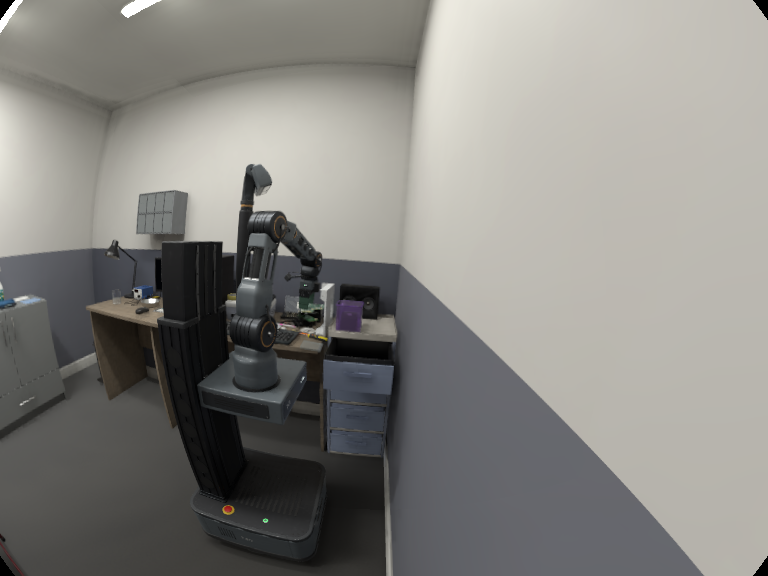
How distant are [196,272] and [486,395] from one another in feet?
2.591

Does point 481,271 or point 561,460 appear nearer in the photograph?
point 561,460

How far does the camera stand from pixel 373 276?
5.669ft

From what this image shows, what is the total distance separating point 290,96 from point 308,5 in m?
0.701

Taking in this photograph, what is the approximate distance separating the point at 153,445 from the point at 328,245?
67.40 inches

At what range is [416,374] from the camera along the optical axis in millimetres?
784

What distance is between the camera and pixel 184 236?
1662 mm

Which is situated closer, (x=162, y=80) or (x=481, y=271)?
(x=481, y=271)

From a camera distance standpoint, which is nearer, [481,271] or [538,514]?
[538,514]

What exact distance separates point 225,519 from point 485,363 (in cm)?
107.9

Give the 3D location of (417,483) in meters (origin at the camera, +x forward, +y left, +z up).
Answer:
(0.567, -0.081, -0.474)

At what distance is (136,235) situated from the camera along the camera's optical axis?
164.5 centimetres

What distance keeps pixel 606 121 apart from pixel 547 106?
3.34 inches

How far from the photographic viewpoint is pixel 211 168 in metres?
1.595

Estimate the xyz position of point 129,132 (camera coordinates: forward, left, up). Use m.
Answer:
(1.497, 2.262, 1.382)

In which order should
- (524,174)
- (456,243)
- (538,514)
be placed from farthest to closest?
1. (456,243)
2. (524,174)
3. (538,514)

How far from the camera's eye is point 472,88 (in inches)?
15.18

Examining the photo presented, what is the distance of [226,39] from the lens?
106.4cm

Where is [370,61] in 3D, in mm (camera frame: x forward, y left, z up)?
(1472, 91, 1525)

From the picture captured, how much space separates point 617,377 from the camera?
0.112 meters

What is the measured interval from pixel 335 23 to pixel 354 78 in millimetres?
466

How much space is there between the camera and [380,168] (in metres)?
1.628

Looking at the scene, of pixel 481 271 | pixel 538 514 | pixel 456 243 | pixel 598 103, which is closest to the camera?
pixel 598 103
